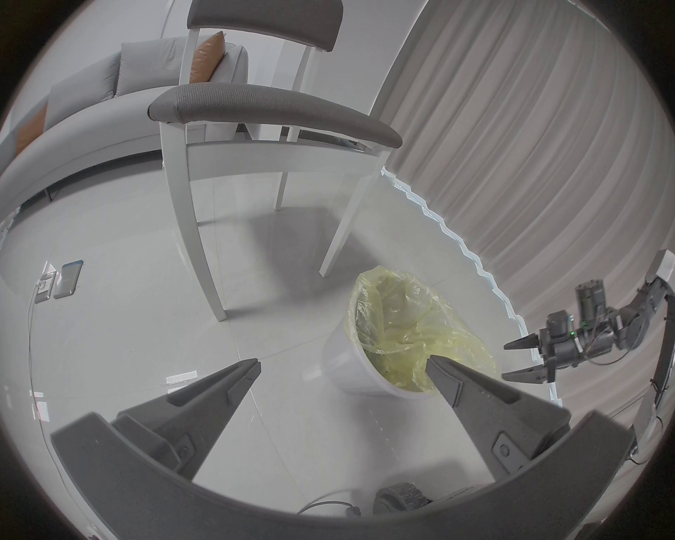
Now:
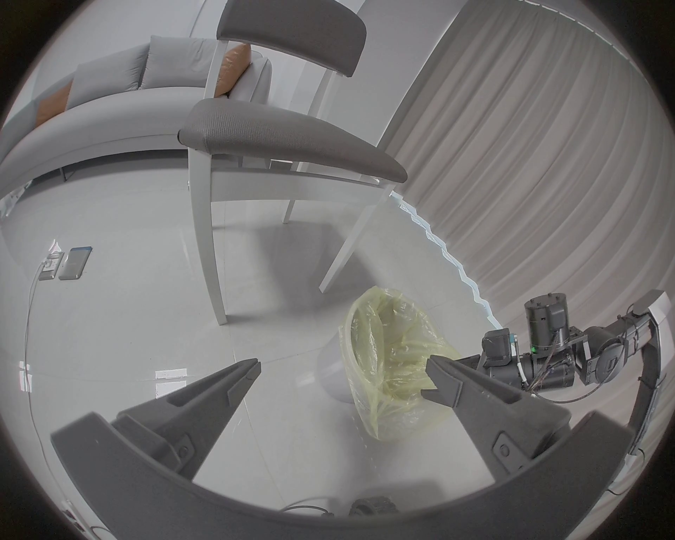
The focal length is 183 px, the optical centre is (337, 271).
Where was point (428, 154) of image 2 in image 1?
[418, 130]
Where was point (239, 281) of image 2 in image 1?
[235, 273]
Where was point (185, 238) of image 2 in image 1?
[175, 237]
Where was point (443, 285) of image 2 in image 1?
[445, 260]
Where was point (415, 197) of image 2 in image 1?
[409, 174]
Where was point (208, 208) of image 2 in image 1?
[187, 188]
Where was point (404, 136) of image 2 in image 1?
[391, 113]
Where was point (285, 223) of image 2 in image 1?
[278, 210]
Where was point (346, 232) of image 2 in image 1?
[341, 213]
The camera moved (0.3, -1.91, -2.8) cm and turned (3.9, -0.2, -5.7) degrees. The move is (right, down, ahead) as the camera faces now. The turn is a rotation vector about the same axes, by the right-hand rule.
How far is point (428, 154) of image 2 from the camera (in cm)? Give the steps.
Same point in image 1: (418, 130)
Lens distortion: too large to triangulate
Depth: about 137.4 cm
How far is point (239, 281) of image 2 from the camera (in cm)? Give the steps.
Same point in image 1: (235, 273)
Lens distortion: too large to triangulate
Depth: about 51.7 cm
